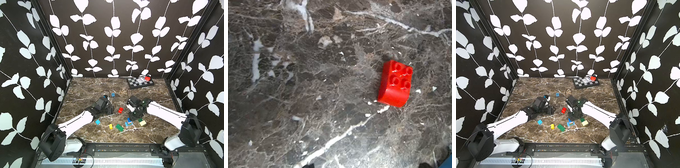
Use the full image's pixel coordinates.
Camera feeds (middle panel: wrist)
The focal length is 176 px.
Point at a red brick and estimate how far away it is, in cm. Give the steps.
Pixel: (395, 83)
Endpoints: (392, 105), (399, 62)
Apparent size = √((399 − 392)² + (105 − 62)²) = 44 px
Physical size ≈ 4.9 cm
Depth = focal length × physical size ÷ apparent size = 176 × 4.9 ÷ 44 = 19.6 cm
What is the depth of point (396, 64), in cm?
20.5
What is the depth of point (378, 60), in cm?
22.4
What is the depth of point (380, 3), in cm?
23.7
